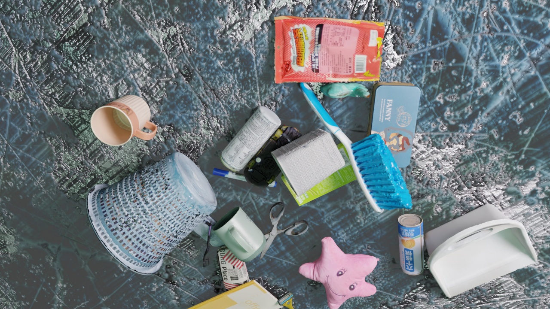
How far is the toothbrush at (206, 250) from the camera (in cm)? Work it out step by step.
Opposite edges: (209, 221), (205, 266)
Actual size across the view: about 10.8 cm
Size in the image = sqrt((209 - 205)^2 + (266 - 221)^2) = 45 px
Focal length: about 390 px
Distance from the camera = focal length * actual size / size in the image = 390 * 10.8 / 45 = 93.6 cm
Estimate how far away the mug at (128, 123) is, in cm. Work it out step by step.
Opposite edges: (90, 125), (156, 126)
Actual size across the view: about 13.7 cm
Size in the image = sqrt((156 - 90)^2 + (126 - 125)^2) = 66 px
Distance from the camera = focal length * actual size / size in the image = 390 * 13.7 / 66 = 81.0 cm
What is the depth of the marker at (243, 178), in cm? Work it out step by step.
Opposite edges: (213, 171), (276, 184)
Actual size across the view: about 14.7 cm
Size in the image = sqrt((276 - 213)^2 + (184 - 171)^2) = 64 px
Distance from the camera = focal length * actual size / size in the image = 390 * 14.7 / 64 = 89.6 cm
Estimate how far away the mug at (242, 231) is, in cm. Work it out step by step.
Opposite edges: (224, 216), (258, 255)
Actual size across the view: about 11.8 cm
Size in the image = sqrt((258 - 224)^2 + (255 - 216)^2) = 52 px
Distance from the camera = focal length * actual size / size in the image = 390 * 11.8 / 52 = 88.5 cm
